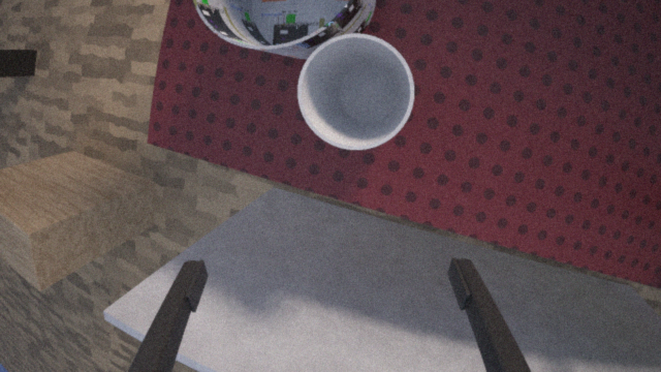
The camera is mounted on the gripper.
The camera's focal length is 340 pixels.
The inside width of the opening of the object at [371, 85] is 0.092 m.
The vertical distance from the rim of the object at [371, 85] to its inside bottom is 0.118 m.
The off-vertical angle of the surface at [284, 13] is 90°.
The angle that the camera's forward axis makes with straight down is 18°.
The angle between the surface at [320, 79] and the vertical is 4°.
